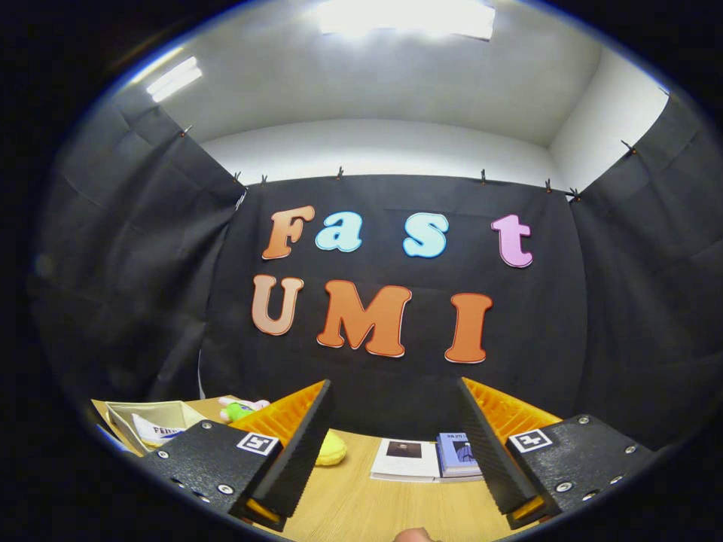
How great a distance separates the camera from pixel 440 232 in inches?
40.46

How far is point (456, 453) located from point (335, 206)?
4.265ft

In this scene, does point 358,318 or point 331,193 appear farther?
point 331,193

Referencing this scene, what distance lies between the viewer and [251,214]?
1.436m

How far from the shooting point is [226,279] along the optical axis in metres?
1.216

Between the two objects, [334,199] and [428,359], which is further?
[334,199]

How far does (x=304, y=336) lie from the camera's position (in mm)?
989

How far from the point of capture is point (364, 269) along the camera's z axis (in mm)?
1048

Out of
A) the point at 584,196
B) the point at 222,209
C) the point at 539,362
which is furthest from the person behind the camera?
the point at 222,209

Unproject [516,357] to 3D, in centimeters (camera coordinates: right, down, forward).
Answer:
(56.1, 36.6, 72.8)

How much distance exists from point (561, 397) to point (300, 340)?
3.641ft

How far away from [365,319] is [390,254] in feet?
1.093

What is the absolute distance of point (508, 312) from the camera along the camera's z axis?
0.809m

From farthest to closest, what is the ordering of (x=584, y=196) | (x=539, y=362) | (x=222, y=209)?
(x=222, y=209) → (x=584, y=196) → (x=539, y=362)

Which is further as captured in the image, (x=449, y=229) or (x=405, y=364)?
(x=449, y=229)

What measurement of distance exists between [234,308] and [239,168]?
1.615 m

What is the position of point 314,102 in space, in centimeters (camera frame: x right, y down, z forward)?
(-53.2, -185.6, 180.7)

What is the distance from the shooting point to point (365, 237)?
1.118m

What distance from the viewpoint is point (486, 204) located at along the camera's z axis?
3.444 feet

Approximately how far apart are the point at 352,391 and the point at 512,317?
0.698 meters

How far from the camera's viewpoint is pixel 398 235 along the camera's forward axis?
42.35 inches

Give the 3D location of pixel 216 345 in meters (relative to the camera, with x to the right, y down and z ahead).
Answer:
(-0.764, 0.418, 1.065)

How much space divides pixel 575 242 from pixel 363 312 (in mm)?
1054
